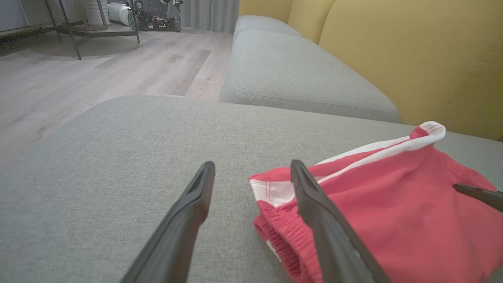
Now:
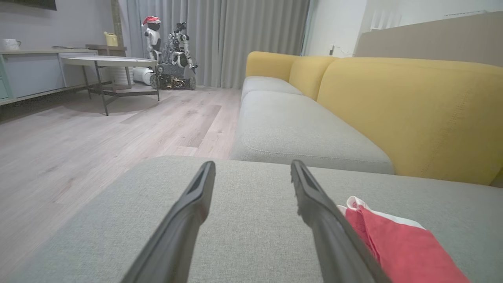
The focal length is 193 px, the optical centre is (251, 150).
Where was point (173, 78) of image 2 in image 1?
[154, 17]
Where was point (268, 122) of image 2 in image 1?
[262, 61]
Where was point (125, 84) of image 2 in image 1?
[100, 24]
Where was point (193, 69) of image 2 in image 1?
[177, 6]
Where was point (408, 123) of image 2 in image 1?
[424, 66]
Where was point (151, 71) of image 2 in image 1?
[128, 8]
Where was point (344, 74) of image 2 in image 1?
[353, 9]
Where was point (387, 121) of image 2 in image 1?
[399, 65]
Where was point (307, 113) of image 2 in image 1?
[307, 55]
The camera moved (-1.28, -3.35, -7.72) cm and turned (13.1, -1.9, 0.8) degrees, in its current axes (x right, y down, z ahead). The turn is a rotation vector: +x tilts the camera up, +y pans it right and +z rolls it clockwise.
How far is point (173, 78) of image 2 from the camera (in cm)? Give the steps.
In image 1: (154, 17)
Lens distortion: small
Without the rotation = (154, 17) rotated by (-13.1, 1.9, -0.8) degrees = (171, 77)
Parallax in x = 171 - 173 = -2 px, too small to triangulate
Depth ≈ 295.6 cm
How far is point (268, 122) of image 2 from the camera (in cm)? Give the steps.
In image 1: (262, 61)
Lens distortion: small
Without the rotation = (262, 61) rotated by (-13.1, 1.9, -0.8) degrees = (267, 110)
Parallax in y = 110 - 122 = -12 px
Pixels from centre = 110 - 150 = -40 px
Depth = (focal length * move down - pixels from centre * move ahead) / parallax = (193 * (-3.35) - (-40) * (-7.72)) / (-12) = (-646.55 - 308.8) / (-12) = -955.35 / (-12) = 79.6 cm
